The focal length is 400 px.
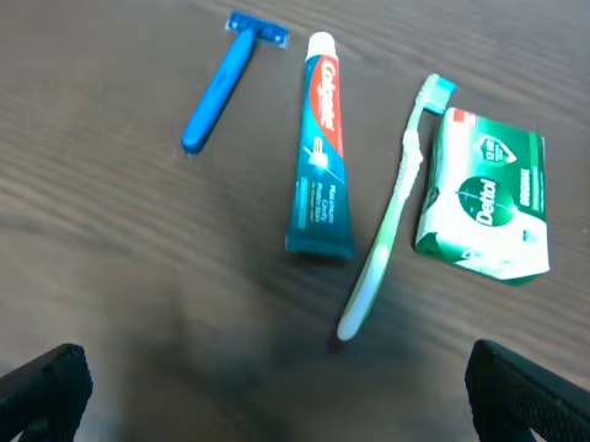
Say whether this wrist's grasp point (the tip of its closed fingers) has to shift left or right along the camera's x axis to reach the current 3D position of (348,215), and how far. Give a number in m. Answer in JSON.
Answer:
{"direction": "right", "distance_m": 0.034}

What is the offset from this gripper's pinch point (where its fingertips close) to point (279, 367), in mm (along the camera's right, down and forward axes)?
(1, 29, 77)

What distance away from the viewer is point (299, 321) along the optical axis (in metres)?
0.183

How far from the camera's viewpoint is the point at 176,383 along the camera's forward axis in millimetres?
161

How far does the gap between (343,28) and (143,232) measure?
0.670ft

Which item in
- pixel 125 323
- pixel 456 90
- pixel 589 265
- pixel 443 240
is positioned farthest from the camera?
pixel 456 90

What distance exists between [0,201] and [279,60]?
0.595 ft

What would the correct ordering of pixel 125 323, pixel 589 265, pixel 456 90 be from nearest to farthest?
pixel 125 323 → pixel 589 265 → pixel 456 90

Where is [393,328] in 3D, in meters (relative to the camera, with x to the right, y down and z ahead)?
(0.046, 0.050, 0.188)

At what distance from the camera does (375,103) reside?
256mm

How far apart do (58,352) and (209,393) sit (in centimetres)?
9.2

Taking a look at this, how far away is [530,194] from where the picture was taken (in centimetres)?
20.1

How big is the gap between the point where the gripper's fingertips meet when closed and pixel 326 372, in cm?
8.8

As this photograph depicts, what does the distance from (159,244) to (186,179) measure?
39 mm

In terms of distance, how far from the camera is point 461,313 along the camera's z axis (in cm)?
19.8

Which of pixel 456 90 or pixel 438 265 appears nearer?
pixel 438 265

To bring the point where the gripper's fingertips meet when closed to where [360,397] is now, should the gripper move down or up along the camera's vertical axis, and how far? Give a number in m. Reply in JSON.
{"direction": "down", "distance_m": 0.041}

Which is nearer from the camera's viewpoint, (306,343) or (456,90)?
(306,343)

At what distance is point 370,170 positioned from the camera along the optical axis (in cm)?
23.0

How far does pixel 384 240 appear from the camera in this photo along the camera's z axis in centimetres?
20.0

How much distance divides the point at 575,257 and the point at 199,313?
0.661 ft

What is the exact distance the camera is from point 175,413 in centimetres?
15.6

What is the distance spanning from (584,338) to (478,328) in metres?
0.054

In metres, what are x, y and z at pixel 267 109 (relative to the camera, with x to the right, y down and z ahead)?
(-0.017, -0.067, 0.239)

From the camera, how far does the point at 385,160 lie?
0.235 metres

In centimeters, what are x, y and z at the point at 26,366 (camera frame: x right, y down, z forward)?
(-5.3, 2.9, 7.4)
